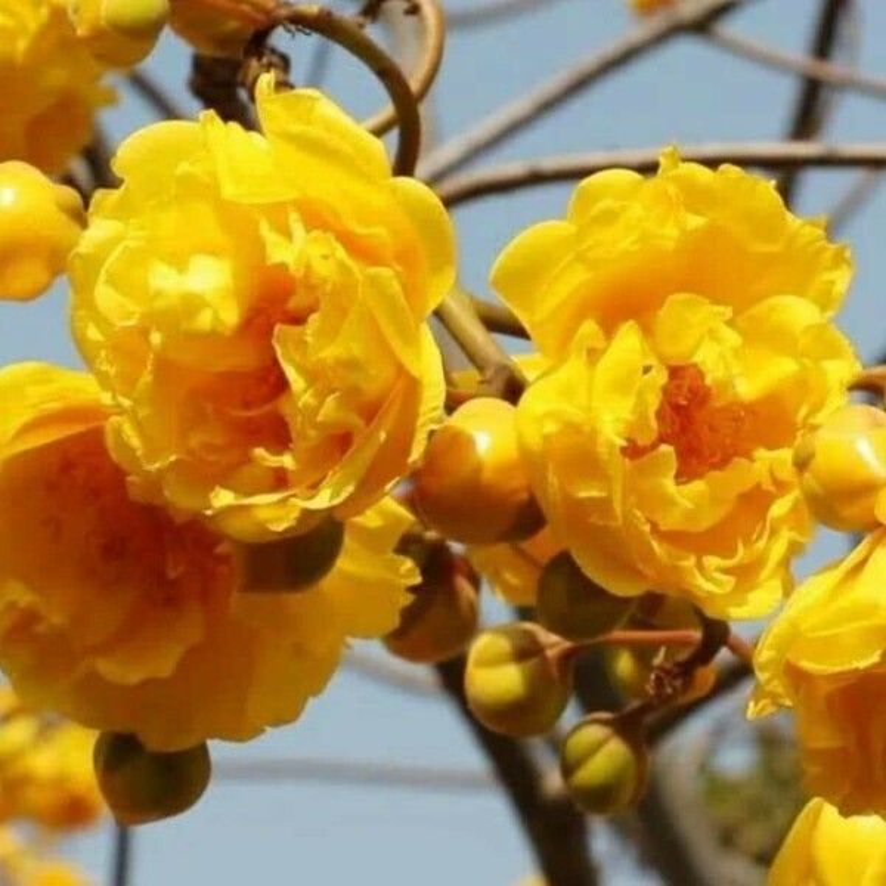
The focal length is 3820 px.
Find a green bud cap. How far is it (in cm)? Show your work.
Location: (517, 680)
Opposite edges: (508, 625), (526, 736)
Size in pixels = √((526 - 508)² + (736 - 625)²) = 112 px
Real size ≈ 2.6 cm
Depth = focal length · real size / size in pixels = 3820 · 2.6 / 112 = 88.7 cm
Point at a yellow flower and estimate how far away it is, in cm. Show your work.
Location: (266, 312)
Opposite edges: (262, 81), (275, 529)
Size in pixels = √((275 - 262)² + (529 - 81)²) = 448 px
Real size ≈ 8.9 cm
Depth = focal length · real size / size in pixels = 3820 · 8.9 / 448 = 75.9 cm
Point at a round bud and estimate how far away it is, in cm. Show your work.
Location: (477, 477)
Opposite edges: (468, 400), (483, 544)
Size in pixels = √((483 - 468)² + (544 - 400)²) = 145 px
Real size ≈ 3.0 cm
Depth = focal length · real size / size in pixels = 3820 · 3.0 / 145 = 79.0 cm
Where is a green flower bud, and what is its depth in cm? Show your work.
Location: (148, 778)
Opposite edges: (96, 771), (207, 784)
Size in pixels = √((207 - 96)² + (784 - 771)²) = 112 px
Real size ≈ 2.4 cm
Depth = focal length · real size / size in pixels = 3820 · 2.4 / 112 = 81.9 cm
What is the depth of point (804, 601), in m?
0.761
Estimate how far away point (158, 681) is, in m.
0.811
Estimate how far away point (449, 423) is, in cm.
78.3
